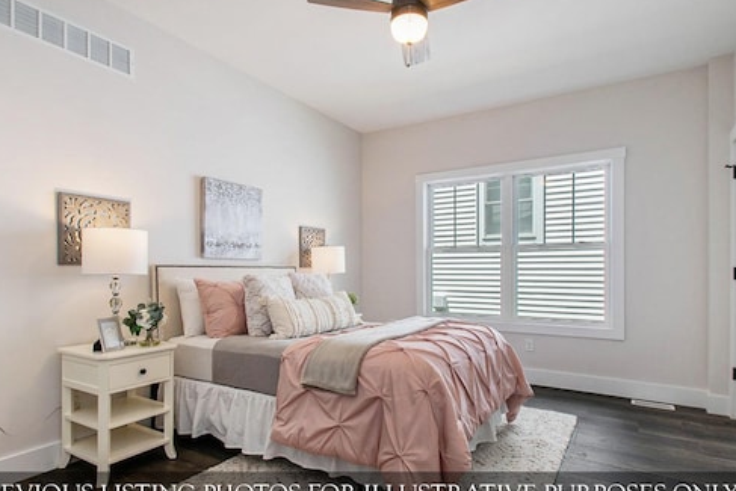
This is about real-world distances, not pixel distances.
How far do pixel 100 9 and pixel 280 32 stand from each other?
45.8 inches

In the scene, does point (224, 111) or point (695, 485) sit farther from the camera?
point (224, 111)

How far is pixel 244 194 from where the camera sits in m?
3.79

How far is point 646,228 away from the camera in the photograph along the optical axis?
395cm

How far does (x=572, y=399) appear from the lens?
3.86 meters

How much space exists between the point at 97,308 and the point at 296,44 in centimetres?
238

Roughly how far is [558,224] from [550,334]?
110cm

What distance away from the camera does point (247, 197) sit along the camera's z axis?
382 centimetres

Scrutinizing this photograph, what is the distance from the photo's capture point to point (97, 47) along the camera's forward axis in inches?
108

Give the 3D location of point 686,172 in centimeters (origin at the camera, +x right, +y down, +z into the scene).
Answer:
(273, -62, 379)

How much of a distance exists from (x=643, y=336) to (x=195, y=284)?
3872mm

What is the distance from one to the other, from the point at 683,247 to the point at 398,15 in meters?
3.20

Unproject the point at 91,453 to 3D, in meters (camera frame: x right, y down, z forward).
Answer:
(-1.52, 1.15, 2.29)

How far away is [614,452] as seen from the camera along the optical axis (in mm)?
2751

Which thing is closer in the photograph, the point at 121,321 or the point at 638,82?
the point at 121,321

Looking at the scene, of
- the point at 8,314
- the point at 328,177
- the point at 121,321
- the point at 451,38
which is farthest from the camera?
the point at 328,177

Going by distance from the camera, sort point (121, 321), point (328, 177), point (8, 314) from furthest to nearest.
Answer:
point (328, 177) → point (121, 321) → point (8, 314)

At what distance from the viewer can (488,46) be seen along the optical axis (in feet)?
11.1

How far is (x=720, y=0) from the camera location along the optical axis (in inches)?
112

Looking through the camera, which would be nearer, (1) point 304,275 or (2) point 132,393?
(2) point 132,393

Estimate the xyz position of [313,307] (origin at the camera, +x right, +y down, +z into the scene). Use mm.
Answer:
(-398, 449, 3084)

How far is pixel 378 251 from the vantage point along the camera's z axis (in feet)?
17.6

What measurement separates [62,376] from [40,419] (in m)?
0.26
